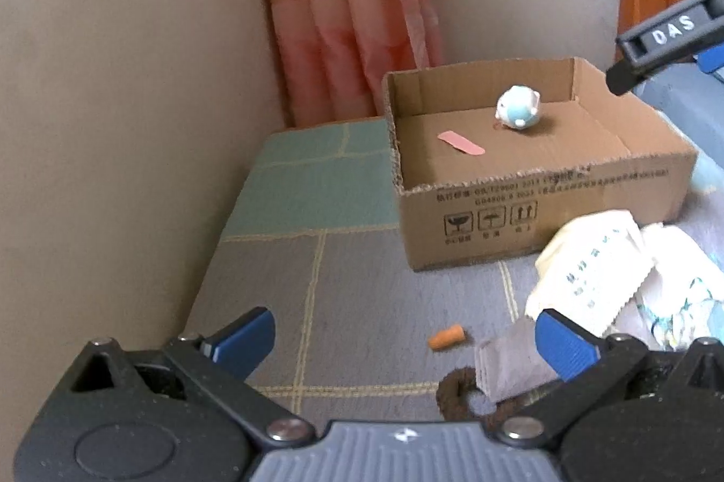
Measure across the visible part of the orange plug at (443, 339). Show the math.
Physical size ≈ 2.6 cm
Edge pixels: (428, 346), (465, 331)
Apparent size = sqrt((465 - 428)^2 + (346 - 331)^2) = 40 px
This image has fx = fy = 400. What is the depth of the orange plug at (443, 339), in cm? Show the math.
Distance = focal length * physical size / apparent size = 400 * 2.6 / 40 = 26.0 cm
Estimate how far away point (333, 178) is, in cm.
42.1
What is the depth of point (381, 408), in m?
0.23
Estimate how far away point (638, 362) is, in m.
0.08
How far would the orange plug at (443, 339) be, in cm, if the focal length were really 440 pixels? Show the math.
Distance = focal length * physical size / apparent size = 440 * 2.6 / 40 = 28.6 cm
